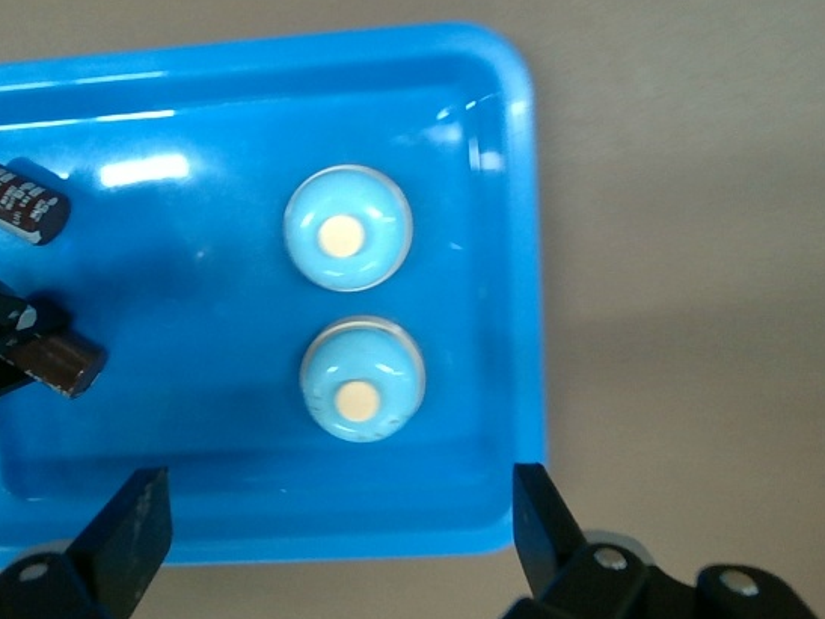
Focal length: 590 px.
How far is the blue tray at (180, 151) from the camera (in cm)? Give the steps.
True span ≈ 26.1 cm
Opposite edges: (208, 47), (228, 560)
Span in pixels = √((228 − 208)² + (560 − 47)²) = 513 px
Depth = focal length × true span ÷ span in pixels = 590 × 26.1 ÷ 513 = 30.0 cm
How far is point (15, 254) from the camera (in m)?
0.321
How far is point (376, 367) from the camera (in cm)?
28.3
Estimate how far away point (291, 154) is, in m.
0.305
